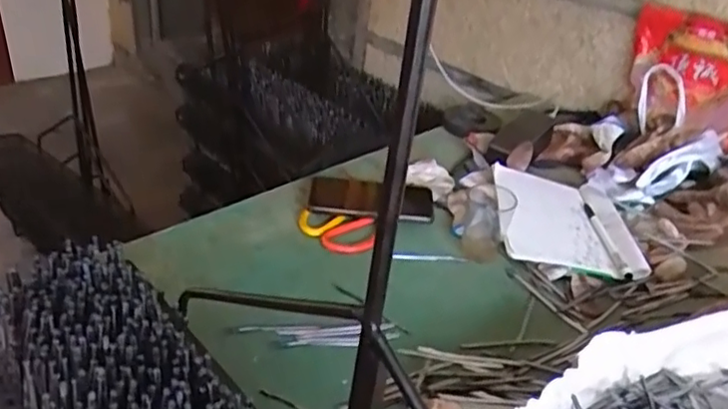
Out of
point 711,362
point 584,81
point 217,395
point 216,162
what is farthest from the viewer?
point 216,162

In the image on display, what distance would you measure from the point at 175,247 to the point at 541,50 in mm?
779

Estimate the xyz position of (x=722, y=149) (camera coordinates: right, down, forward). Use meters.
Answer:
(0.570, -0.088, 1.010)

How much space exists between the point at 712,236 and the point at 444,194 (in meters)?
0.363

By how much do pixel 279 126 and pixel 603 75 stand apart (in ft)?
2.041

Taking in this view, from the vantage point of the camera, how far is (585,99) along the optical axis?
4.004 ft

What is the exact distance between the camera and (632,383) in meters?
0.603

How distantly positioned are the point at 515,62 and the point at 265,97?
0.550 meters

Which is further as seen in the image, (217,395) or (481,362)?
(481,362)

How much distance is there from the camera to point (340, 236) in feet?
2.572

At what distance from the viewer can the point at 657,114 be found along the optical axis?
1.040 metres

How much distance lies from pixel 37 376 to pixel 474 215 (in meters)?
0.538

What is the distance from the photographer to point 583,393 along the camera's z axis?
573 mm

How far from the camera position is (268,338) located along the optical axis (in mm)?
644

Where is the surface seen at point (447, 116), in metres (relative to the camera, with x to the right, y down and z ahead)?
(0.148, -0.157, 1.130)

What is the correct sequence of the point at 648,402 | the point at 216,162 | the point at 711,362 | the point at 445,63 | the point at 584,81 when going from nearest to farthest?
the point at 648,402 → the point at 711,362 → the point at 584,81 → the point at 445,63 → the point at 216,162

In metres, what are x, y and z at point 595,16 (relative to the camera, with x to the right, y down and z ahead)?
(0.402, -0.326, 1.101)

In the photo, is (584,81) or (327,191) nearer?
(327,191)

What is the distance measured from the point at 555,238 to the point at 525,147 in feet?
0.622

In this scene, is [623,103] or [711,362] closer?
[711,362]

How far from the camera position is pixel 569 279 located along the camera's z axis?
749 mm

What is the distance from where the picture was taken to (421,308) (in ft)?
2.447

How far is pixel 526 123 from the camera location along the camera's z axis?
1.024 meters
